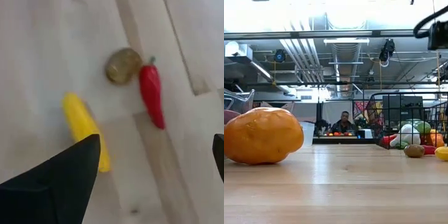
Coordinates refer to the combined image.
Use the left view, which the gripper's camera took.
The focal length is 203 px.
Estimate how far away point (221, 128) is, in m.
0.183
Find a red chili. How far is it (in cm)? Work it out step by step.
Location: (152, 93)
Edges: (148, 64), (154, 125)
Span in the image = √((154 − 148)² + (125 − 64)²) = 61 px
Real span ≈ 5.0 cm
Depth = focal length × real span ÷ span in the image = 203 × 5.0 ÷ 61 = 16.6 cm
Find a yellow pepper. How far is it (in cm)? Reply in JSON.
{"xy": [84, 130], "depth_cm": 14.5}
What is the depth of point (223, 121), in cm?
18.5
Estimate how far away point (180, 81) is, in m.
0.180
